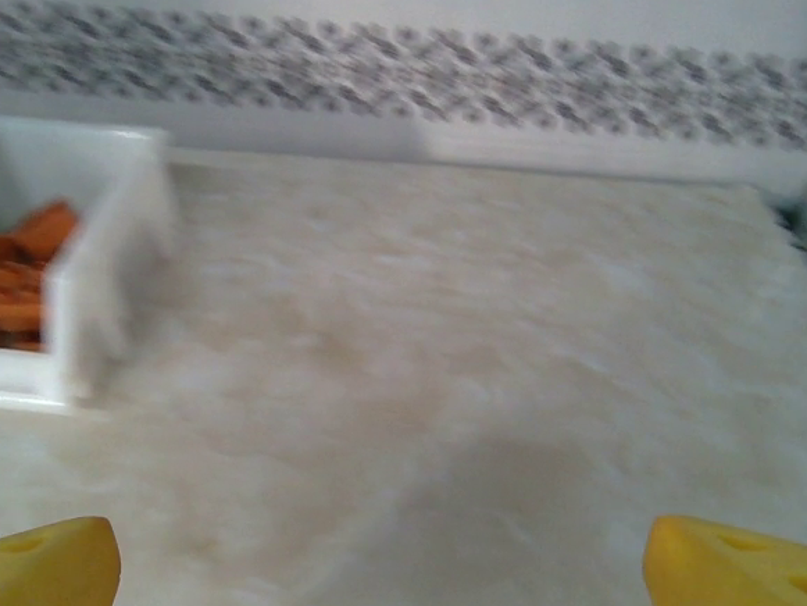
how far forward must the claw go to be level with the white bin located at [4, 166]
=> About 295 mm.
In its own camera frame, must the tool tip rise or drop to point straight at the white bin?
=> Up.
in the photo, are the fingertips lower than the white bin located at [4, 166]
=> Yes.
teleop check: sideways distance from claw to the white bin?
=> Left 241 mm.
